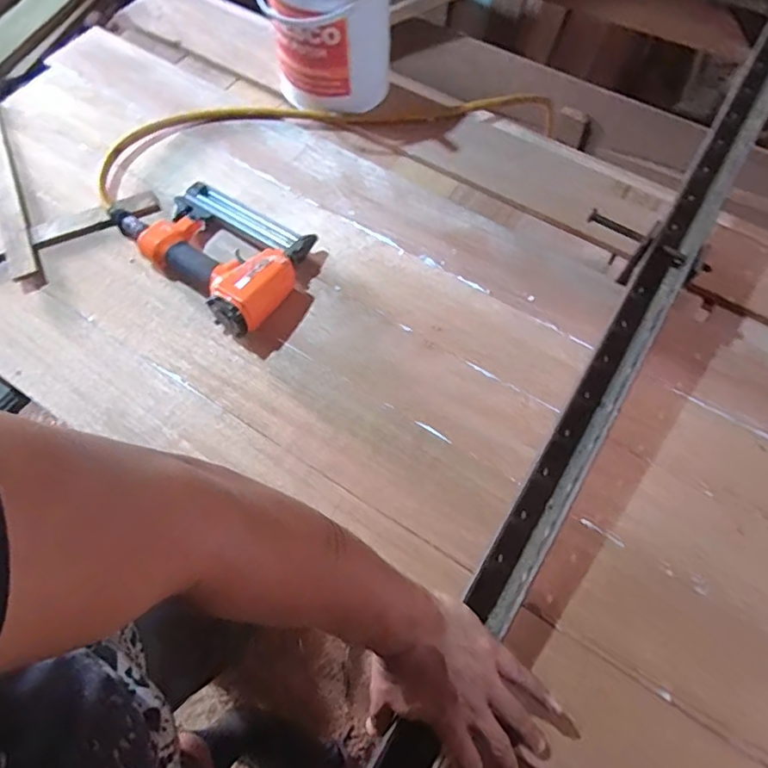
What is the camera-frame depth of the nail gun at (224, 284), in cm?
71.8
